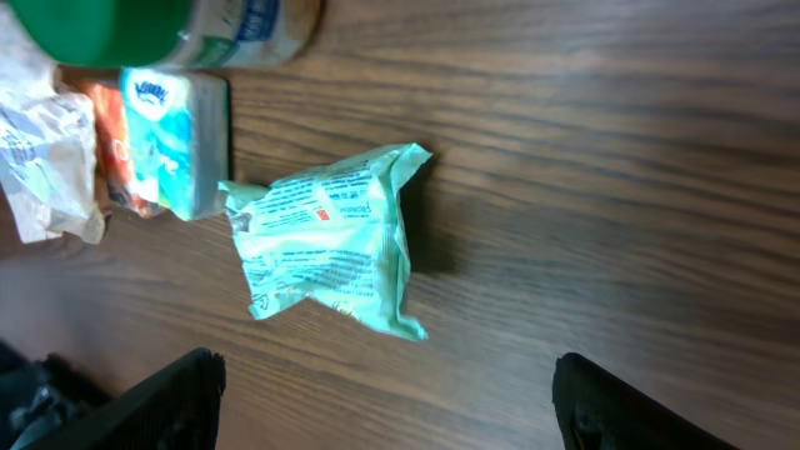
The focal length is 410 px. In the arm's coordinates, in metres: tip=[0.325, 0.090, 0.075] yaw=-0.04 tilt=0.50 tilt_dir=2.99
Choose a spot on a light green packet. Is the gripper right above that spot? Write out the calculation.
Light green packet: pixel (315, 224)
Where the gripper would land: (495, 243)
Gap right in the picture ≈ -0.070 m
Gap up in the picture ≈ 0.004 m
Picture right, in the arm's axes = (cos(yaw), sin(yaw)) = (cos(-0.04), sin(-0.04)) = (0.999, -0.040)
Picture up, in the arm's axes = (-sin(yaw), cos(yaw)) = (0.040, 0.999)
Move = gap right · picture right + gap up · picture up = -0.070 · (0.999, -0.040) + 0.004 · (0.040, 0.999) = (-0.070, 0.007) m
Goal = tip + move = (0.325, 0.090) + (-0.070, 0.007) = (0.255, 0.097) m
Length of the move = √((-0.070)² + 0.007²) = 0.070 m
Lined up (within 0.02 m)? 0.070 ≥ 0.02, so no
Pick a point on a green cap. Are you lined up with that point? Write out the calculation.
Green cap: pixel (95, 33)
Where the gripper would land: (495, 243)
Gap right in the picture ≈ -0.097 m
Gap up in the picture ≈ 0.075 m
Picture right, in the arm's axes = (cos(yaw), sin(yaw)) = (cos(-0.04), sin(-0.04)) = (0.999, -0.040)
Picture up, in the arm's axes = (-sin(yaw), cos(yaw)) = (0.040, 0.999)
Move = gap right · picture right + gap up · picture up = -0.097 · (0.999, -0.040) + 0.075 · (0.040, 0.999) = (-0.094, 0.079) m
Goal = tip + move = (0.325, 0.090) + (-0.094, 0.079) = (0.231, 0.169) m
Length of the move = √((-0.094)² + 0.079²) = 0.123 m
Lined up (within 0.02 m)? 0.123 ≥ 0.02, so no
